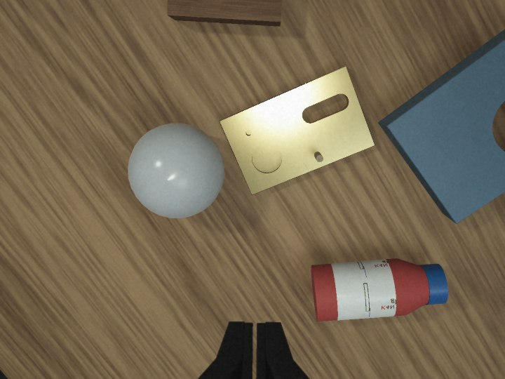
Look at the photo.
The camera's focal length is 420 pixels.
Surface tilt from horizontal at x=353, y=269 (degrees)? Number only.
72
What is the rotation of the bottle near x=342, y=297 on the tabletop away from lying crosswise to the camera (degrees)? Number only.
6
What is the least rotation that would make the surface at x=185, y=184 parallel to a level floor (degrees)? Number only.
23
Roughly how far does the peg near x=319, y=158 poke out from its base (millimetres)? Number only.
16
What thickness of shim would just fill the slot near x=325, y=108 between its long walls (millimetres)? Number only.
12
